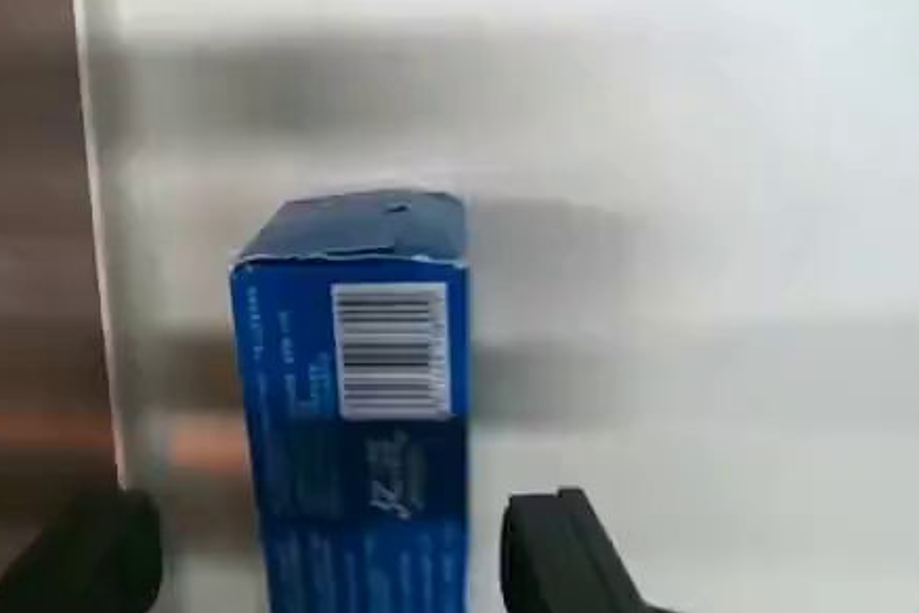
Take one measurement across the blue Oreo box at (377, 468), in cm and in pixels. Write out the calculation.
True size ≈ 5.2 cm
Edges: (250, 470), (466, 468)
Apparent size = √((466 - 250)² + (470 - 468)²) = 216 px
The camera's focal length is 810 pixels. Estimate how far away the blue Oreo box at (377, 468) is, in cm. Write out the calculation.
Distance = focal length · true size / apparent size = 810 · 5.2 / 216 = 19.5 cm
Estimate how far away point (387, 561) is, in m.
0.202
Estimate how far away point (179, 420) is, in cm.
26.9
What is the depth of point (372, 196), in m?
0.231
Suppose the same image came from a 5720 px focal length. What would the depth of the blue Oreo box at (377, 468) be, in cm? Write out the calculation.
Distance = focal length · true size / apparent size = 5720 · 5.2 / 216 = 137.7 cm
